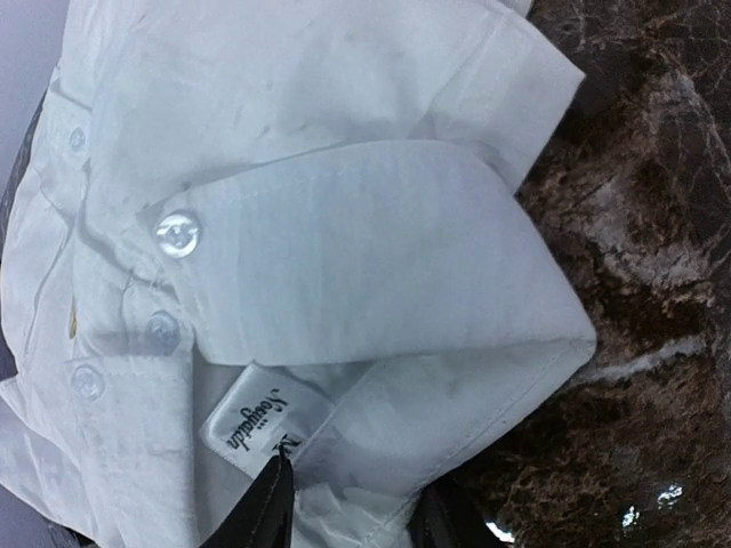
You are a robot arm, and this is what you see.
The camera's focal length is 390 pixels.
- What is the depth value of the pearly button at (178, 233)?
- approximately 3.5 inches
- What depth does the camera see the script label at (258, 425) at?
- approximately 3.6 inches
- Report the depth value at the collar at (377, 263).
- approximately 3.1 inches
- In this picture, how far from the camera is the point at (262, 276)?
- approximately 3.4 inches
- Tell me how far into the scene the point at (440, 356) sits, measured from the camera.
- approximately 3.1 inches
